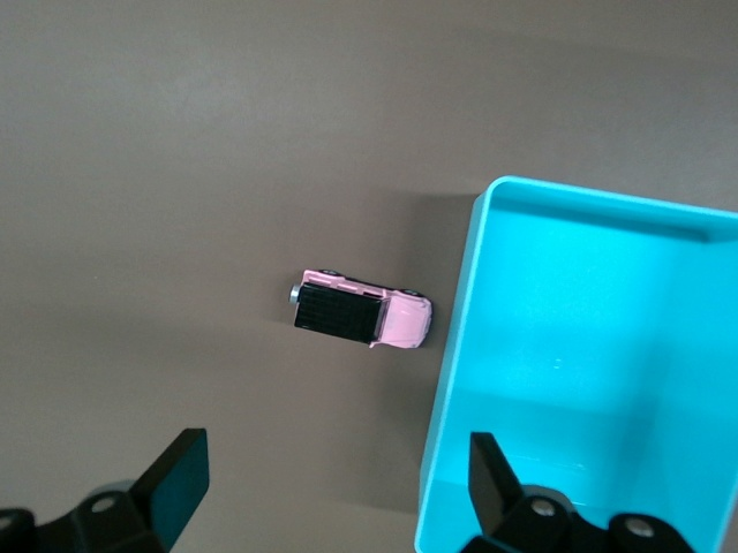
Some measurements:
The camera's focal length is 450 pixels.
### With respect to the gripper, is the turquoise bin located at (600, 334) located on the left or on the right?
right

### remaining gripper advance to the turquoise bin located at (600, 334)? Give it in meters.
0.258

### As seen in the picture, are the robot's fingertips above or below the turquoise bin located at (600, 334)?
below

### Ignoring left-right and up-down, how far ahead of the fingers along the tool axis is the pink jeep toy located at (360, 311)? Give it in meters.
0.229

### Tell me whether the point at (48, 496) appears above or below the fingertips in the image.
below

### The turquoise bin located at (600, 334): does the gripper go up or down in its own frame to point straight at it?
down

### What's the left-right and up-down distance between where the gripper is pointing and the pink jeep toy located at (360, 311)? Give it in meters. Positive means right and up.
[0.003, 0.004]

